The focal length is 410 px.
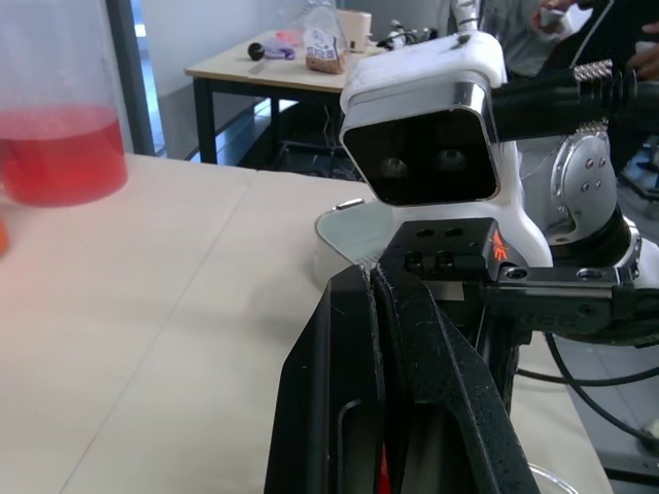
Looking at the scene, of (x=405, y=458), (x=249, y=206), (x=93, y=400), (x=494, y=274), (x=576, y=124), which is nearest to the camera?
(x=405, y=458)

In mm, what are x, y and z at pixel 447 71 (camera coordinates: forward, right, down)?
(106, 30, -46)

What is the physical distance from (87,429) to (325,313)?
0.317m

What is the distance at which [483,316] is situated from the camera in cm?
12.7

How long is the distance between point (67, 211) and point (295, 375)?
610 mm

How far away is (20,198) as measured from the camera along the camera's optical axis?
54.7cm

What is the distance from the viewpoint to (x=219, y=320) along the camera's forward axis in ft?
1.327

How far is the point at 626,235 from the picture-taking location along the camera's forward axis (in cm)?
24.4

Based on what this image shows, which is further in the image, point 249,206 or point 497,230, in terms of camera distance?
point 249,206

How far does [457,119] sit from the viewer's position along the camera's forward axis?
4.09 inches

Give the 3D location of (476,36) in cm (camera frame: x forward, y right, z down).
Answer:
(11.4, 4.1, -6.0)

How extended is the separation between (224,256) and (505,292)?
0.409 metres

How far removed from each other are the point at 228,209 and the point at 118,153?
0.626 feet

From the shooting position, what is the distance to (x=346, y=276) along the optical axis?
0.083 metres

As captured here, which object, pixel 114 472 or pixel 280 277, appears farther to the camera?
pixel 280 277

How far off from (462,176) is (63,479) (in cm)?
31.8

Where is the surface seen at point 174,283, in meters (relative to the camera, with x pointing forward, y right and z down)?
(0.444, -0.172, 0.039)

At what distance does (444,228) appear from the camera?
13.9 cm

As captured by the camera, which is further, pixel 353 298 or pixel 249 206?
pixel 249 206

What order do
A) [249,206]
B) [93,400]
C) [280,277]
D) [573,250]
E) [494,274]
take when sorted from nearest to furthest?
[494,274]
[573,250]
[93,400]
[280,277]
[249,206]

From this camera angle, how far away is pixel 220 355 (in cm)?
36.9

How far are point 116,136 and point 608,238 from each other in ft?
2.035

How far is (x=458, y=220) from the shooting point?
5.56 inches
